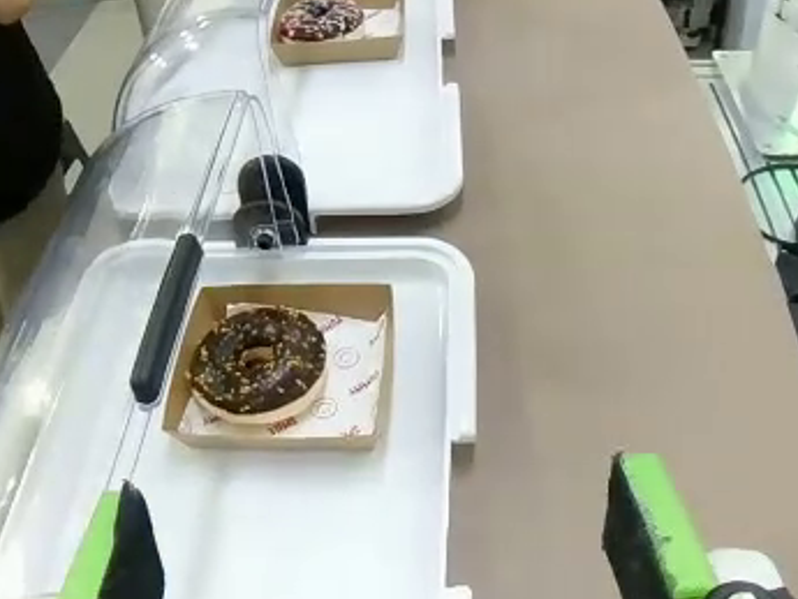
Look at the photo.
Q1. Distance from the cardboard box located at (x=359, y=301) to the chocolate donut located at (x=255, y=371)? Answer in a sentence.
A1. From the chocolate donut located at (x=255, y=371) to the cardboard box located at (x=359, y=301) it is 3.8 inches.

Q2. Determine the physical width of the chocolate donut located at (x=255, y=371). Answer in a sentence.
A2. For the chocolate donut located at (x=255, y=371), the width is 3.7 inches.

